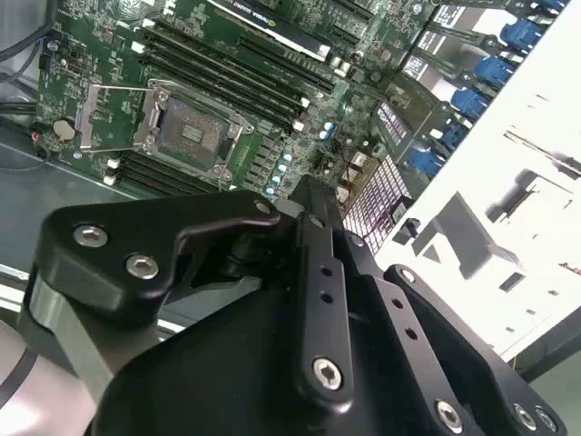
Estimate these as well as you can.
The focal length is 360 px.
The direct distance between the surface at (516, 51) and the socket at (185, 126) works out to 26.7 cm.
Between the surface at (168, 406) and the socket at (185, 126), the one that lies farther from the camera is the socket at (185, 126).
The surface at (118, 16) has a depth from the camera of 29.5 cm.
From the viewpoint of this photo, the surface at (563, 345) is 168.6 cm away.
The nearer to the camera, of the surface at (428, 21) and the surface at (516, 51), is the surface at (516, 51).
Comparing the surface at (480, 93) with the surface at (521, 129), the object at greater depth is the surface at (521, 129).
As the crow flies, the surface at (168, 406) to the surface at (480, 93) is 21.5 cm.
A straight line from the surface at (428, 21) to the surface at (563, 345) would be 199.0 cm long.
